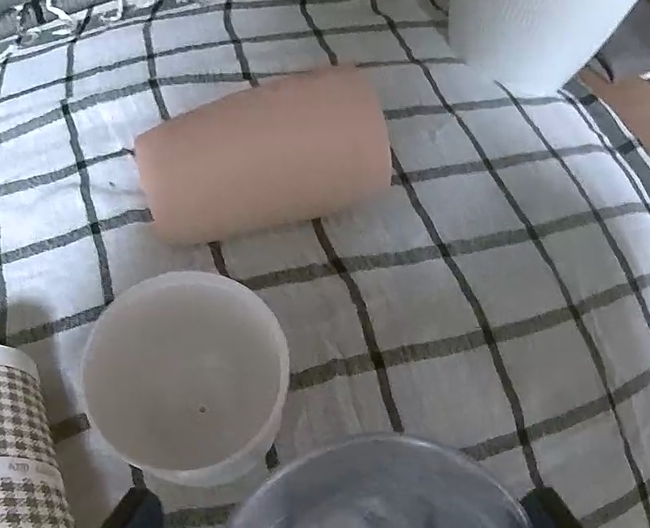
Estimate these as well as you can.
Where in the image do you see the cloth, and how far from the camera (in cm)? (508, 313), 24.9 cm
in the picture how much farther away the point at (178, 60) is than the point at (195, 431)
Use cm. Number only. 18.9
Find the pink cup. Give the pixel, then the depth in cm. (266, 155), 21.4 cm
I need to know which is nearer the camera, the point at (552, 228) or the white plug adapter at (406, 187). no white plug adapter in view
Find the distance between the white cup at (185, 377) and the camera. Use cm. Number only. 15.1
